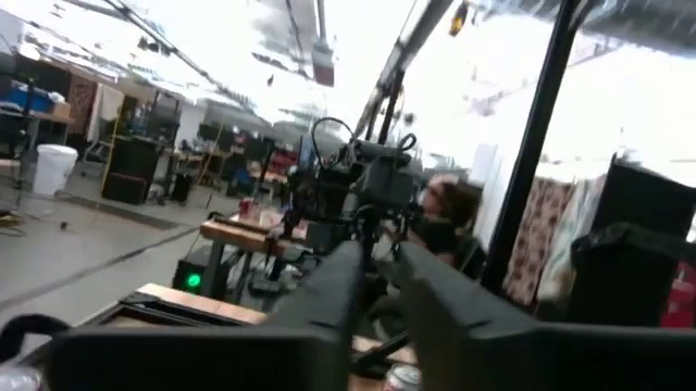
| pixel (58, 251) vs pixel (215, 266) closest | Pixel (215, 266). |
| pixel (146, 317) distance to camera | 72 cm. |
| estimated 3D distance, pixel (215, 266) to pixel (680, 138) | 391 cm. |
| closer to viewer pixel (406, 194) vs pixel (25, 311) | Pixel (406, 194). |
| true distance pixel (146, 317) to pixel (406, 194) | 62 cm. |
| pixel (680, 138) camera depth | 307 cm. |
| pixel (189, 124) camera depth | 528 cm. |
